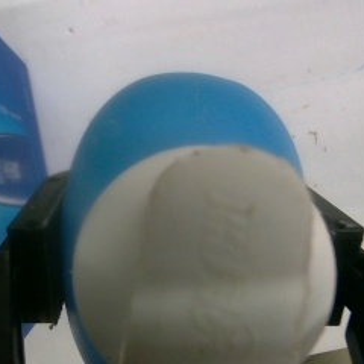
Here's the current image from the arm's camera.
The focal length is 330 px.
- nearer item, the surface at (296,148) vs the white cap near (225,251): the white cap near (225,251)
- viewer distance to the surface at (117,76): 0.357 m
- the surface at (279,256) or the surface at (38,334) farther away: the surface at (38,334)
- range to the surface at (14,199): 0.241 m
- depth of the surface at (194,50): 0.366 m
